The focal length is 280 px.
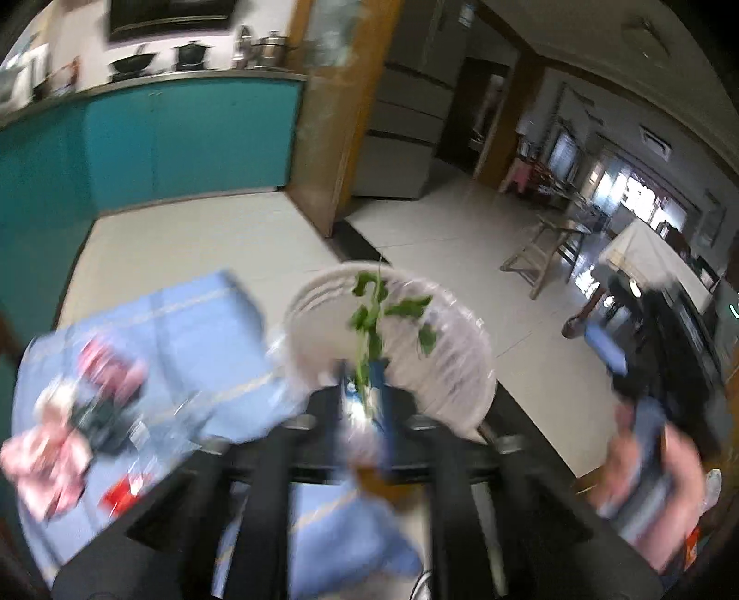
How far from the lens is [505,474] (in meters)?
0.053

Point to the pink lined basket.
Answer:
[455, 382]

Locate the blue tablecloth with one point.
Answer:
(184, 333)

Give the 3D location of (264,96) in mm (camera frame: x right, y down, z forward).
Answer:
(-544, -1165, 1269)

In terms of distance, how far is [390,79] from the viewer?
4.411 ft

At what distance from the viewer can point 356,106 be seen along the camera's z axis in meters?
1.080

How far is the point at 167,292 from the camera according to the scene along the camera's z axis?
366 mm

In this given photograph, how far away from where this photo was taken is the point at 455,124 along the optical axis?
3422mm

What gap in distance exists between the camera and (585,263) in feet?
7.813

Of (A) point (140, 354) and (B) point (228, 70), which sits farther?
(B) point (228, 70)

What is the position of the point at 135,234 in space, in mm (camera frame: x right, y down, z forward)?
(-1190, -339, 1131)

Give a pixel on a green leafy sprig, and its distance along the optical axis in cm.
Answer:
(376, 318), 14.8 cm

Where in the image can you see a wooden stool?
(540, 249)

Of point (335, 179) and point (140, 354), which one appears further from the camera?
point (335, 179)

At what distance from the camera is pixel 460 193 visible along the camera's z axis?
9.376ft

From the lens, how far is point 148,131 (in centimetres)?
102.7

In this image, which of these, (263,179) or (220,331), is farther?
(263,179)

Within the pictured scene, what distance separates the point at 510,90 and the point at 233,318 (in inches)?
180.49

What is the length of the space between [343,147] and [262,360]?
119.6 cm

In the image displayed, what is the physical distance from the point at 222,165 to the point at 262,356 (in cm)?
157.0

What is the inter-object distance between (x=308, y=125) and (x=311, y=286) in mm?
1438
